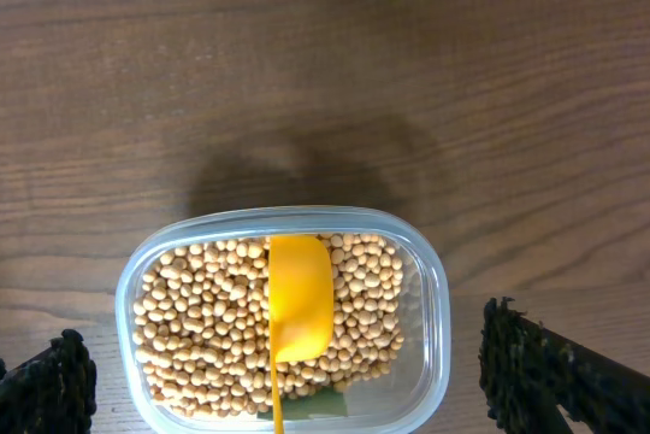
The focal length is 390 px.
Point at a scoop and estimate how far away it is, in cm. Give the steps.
Pixel: (300, 295)
Edges: (270, 334), (332, 334)
Apparent span = 332 - 270 = 62 px
Real span: about 3.2 cm
Distance = focal length * real span / apparent span = 390 * 3.2 / 62 = 20.1 cm
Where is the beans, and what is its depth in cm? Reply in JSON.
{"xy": [205, 326], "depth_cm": 20.1}
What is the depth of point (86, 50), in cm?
24.4
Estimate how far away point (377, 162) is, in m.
0.25
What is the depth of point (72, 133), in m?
0.25
